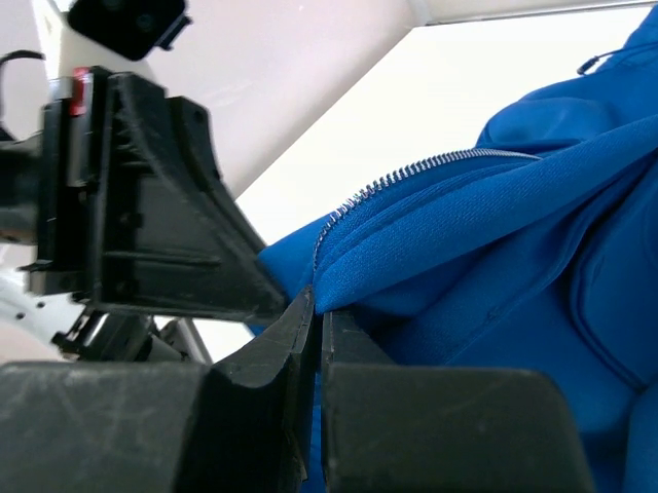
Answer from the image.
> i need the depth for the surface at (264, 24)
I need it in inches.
28.2
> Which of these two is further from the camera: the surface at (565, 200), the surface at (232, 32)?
surface at (232, 32)
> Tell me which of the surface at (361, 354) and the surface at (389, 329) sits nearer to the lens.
surface at (361, 354)
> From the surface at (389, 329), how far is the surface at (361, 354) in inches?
2.0
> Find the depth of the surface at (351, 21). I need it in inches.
31.5
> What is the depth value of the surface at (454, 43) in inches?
27.7
